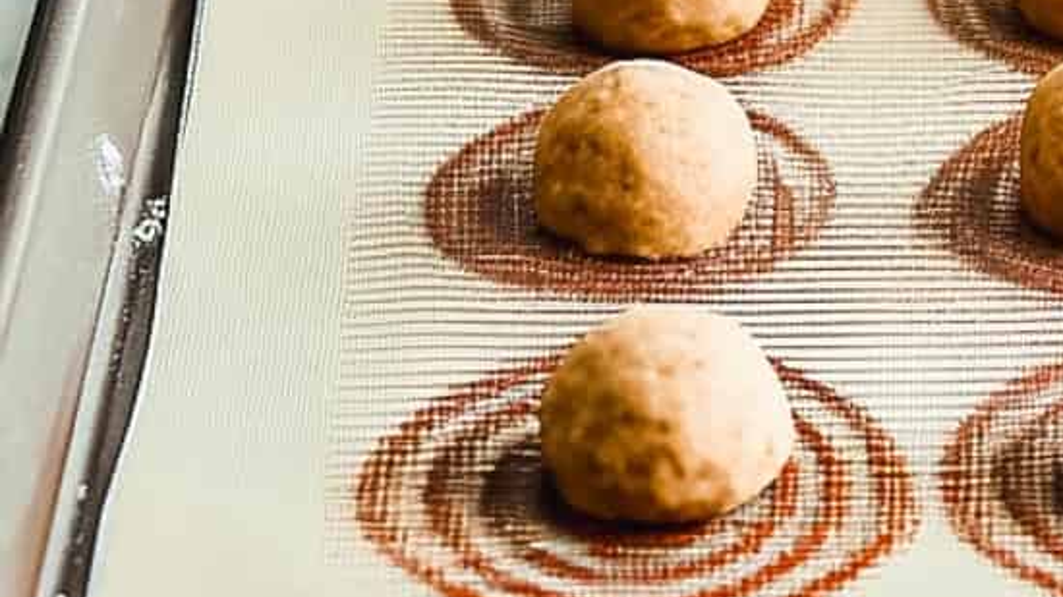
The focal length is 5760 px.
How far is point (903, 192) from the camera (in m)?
0.977
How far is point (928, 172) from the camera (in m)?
0.982
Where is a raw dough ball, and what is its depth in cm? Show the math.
Pixel: (663, 418)
Edges: (540, 429), (787, 406)
Size in the image = sqrt((787 - 540)^2 + (429 - 406)^2) = 248 px
Real size ≈ 3.9 cm
Depth = focal length * real size / size in the image = 5760 * 3.9 / 248 = 90.6 cm
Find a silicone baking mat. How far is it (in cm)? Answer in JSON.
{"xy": [1007, 339], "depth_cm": 94.2}
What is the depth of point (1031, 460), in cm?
91.3
